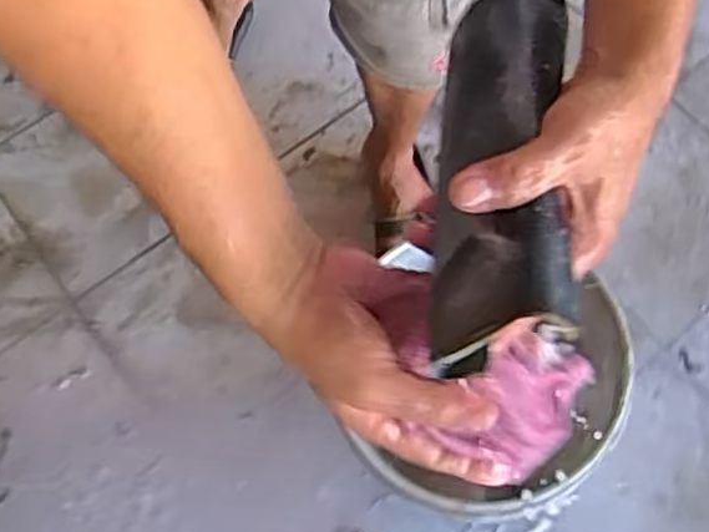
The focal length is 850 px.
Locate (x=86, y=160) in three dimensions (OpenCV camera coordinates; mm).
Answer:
(-402, -166, 1373)

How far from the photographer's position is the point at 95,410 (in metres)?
1.23

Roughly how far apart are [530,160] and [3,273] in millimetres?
1108

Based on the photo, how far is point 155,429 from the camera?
1217 mm

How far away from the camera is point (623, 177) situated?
0.41 m

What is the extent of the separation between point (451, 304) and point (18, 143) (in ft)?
3.78

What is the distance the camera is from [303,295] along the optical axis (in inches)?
17.52

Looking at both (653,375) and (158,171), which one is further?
(653,375)

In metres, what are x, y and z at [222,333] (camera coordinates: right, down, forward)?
(-0.178, 0.091, 1.244)

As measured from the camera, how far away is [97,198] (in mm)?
1357

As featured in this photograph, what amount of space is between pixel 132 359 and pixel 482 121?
0.91 meters

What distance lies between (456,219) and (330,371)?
98 millimetres

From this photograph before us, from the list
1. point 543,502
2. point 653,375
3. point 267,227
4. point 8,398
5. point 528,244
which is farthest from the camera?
point 8,398

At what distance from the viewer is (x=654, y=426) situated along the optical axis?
111.4 cm

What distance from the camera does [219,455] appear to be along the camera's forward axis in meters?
1.19

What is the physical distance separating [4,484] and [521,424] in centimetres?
94.0

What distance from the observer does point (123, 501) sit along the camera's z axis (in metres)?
1.19

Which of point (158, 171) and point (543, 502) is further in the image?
point (543, 502)

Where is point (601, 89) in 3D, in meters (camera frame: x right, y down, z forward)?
(0.125, -0.089, 0.409)

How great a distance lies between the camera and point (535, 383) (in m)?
0.49

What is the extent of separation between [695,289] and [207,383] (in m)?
0.70

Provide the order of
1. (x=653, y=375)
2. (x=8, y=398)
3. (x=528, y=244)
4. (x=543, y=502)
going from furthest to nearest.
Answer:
1. (x=8, y=398)
2. (x=653, y=375)
3. (x=543, y=502)
4. (x=528, y=244)

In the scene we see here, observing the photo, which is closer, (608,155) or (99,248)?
(608,155)
